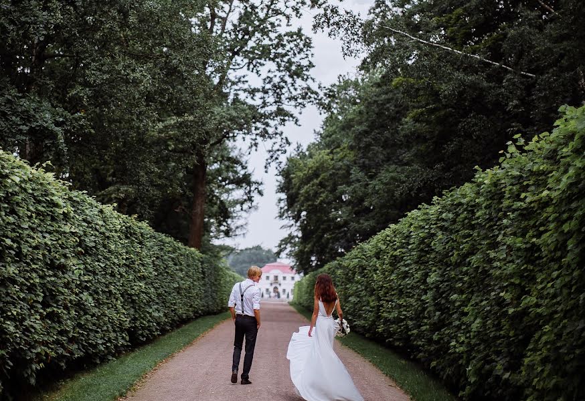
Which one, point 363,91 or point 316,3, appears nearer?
point 316,3

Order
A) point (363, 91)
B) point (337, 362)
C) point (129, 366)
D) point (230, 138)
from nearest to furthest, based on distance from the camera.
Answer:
point (337, 362), point (129, 366), point (230, 138), point (363, 91)

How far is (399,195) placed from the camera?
2466 cm

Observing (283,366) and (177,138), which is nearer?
(283,366)

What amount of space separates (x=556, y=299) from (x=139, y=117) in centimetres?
1578

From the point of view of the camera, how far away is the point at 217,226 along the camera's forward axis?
125 ft

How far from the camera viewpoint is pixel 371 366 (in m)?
10.7

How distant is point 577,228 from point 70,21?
14.8 meters

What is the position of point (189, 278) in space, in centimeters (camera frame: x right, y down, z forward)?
(-381, 289, 1912)

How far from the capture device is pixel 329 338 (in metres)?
7.65

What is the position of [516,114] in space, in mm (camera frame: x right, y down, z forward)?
(8912, -3424, 20531)

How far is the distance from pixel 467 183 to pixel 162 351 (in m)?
7.53

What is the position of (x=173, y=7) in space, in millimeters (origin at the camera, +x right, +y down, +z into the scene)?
(-3941, -6428, 17109)

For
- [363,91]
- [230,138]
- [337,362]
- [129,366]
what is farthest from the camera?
[363,91]

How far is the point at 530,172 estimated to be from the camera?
5883 mm

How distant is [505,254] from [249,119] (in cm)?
1866

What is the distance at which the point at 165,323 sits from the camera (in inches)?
602

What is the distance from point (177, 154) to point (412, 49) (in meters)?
11.5

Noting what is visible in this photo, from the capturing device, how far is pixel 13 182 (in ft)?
20.5

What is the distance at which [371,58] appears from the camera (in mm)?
19844

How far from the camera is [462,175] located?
21.1 m

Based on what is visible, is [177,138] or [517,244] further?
[177,138]

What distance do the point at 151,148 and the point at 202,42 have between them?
5.40 metres
